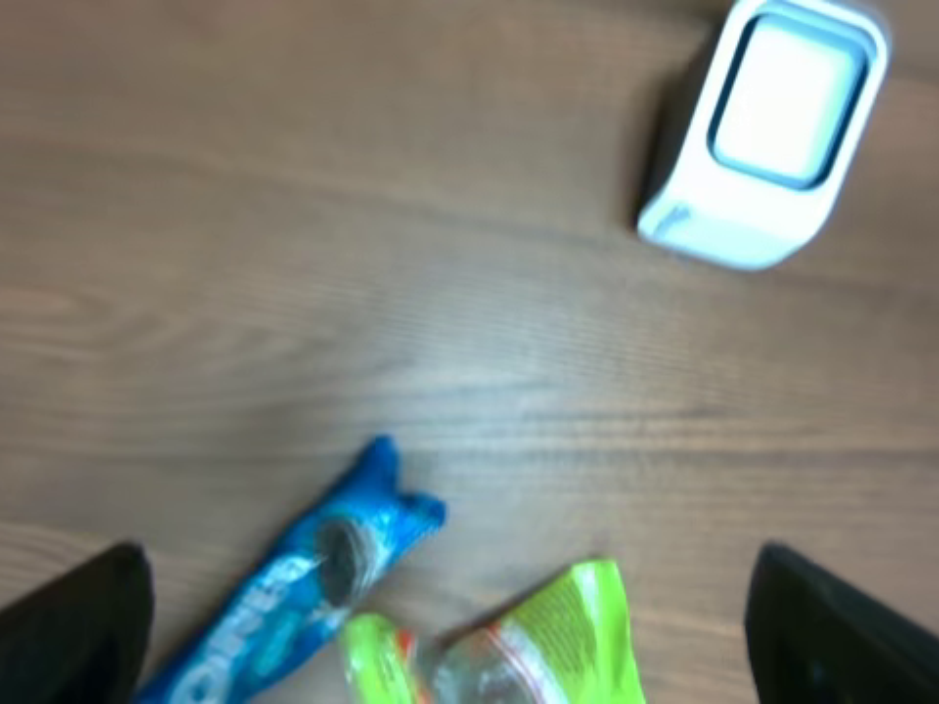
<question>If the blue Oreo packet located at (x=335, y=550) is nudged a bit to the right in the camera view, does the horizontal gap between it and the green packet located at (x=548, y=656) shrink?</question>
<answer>yes</answer>
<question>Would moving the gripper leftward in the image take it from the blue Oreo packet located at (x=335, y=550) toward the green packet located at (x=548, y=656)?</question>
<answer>no</answer>
